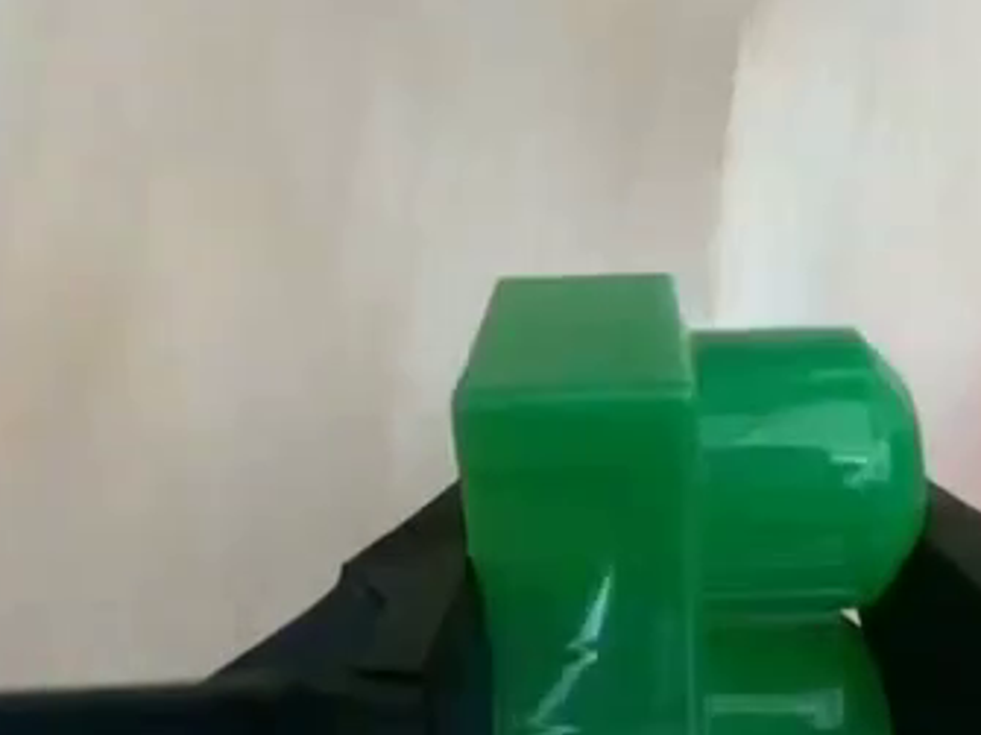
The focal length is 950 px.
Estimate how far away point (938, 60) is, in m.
0.259
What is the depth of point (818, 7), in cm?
25.7
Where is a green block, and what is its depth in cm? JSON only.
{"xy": [689, 464], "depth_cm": 7.5}
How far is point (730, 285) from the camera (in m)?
0.244
